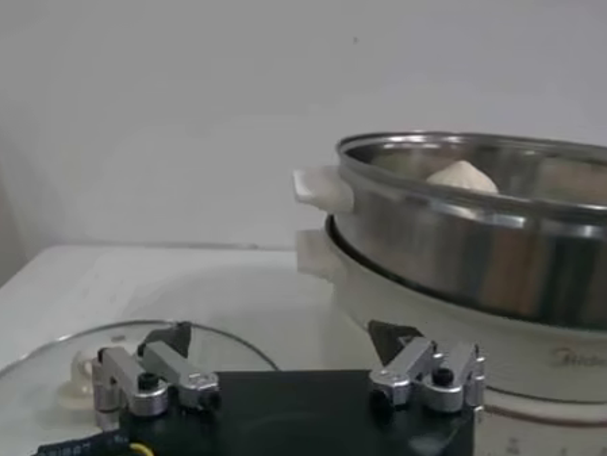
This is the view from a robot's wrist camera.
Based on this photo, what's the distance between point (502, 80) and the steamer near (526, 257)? 48.9 centimetres
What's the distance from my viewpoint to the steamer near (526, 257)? 26.7 centimetres
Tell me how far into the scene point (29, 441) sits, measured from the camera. 32.9 centimetres
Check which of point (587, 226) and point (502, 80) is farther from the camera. point (502, 80)
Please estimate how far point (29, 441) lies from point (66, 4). 54.8 centimetres
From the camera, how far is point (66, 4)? 57.6 centimetres
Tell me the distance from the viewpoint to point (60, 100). 61.6 centimetres
